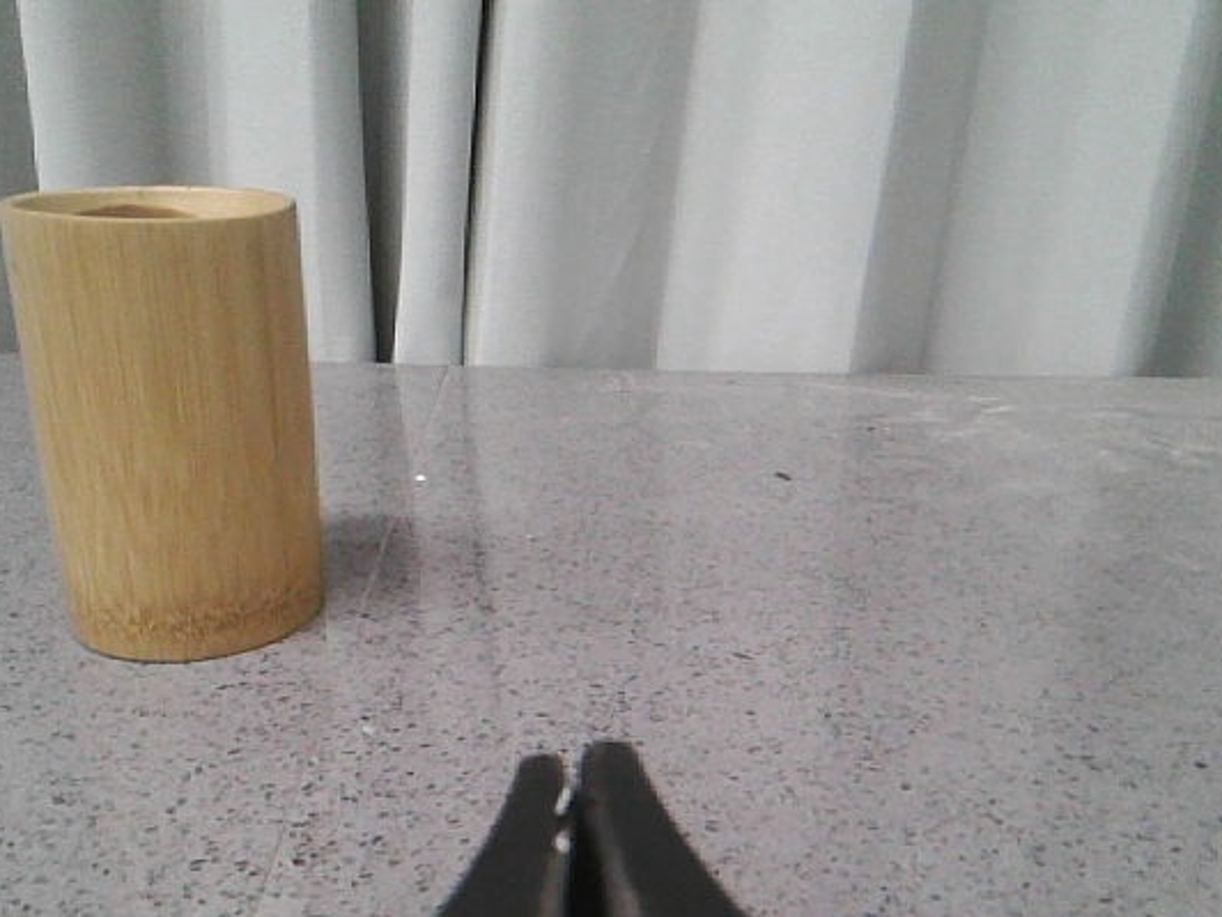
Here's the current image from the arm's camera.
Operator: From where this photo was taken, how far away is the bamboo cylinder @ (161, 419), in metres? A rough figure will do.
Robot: Estimated at 0.31m.
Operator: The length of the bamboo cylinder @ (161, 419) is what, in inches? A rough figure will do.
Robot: 6in.
